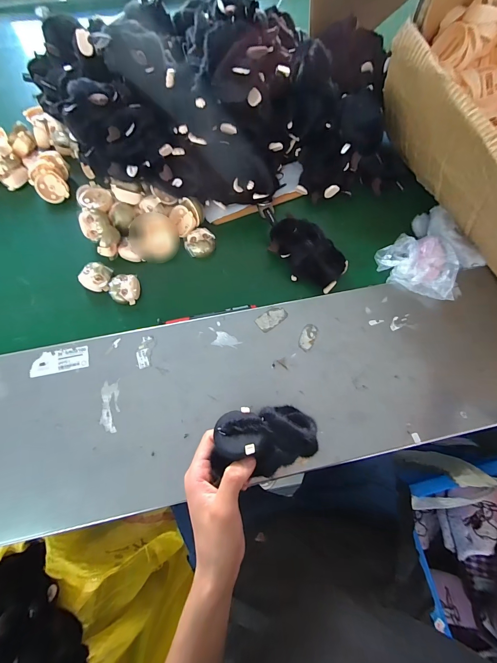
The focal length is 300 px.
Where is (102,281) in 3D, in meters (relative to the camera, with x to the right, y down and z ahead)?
(-0.230, -0.080, 0.467)

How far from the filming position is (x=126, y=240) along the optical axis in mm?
493

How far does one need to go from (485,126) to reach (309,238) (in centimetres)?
23.2

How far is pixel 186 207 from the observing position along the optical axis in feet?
1.648

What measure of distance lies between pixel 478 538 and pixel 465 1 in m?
0.920

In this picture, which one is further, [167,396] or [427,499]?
[427,499]

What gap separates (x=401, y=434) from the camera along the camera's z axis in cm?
40.6

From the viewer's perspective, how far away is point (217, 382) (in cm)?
42.3

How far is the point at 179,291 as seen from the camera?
0.498m

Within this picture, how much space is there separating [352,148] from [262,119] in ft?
0.501

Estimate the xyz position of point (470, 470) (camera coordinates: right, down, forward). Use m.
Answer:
(0.418, 0.261, 0.557)

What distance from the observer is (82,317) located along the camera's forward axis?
1.559 ft

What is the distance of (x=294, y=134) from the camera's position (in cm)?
51.1

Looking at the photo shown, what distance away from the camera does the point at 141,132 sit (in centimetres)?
41.3

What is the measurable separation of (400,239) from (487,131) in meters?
0.179

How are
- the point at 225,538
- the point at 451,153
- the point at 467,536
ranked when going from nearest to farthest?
the point at 225,538
the point at 451,153
the point at 467,536

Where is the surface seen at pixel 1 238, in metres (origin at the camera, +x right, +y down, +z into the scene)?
(-0.412, -0.155, 0.495)

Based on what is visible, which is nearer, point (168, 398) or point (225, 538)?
point (225, 538)

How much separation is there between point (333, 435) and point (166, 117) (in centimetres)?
50.8

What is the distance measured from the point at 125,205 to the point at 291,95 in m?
0.329

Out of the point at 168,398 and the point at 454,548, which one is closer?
the point at 168,398

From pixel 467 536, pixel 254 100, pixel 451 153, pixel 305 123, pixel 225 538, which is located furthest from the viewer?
pixel 467 536

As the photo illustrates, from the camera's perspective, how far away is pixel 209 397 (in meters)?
0.417
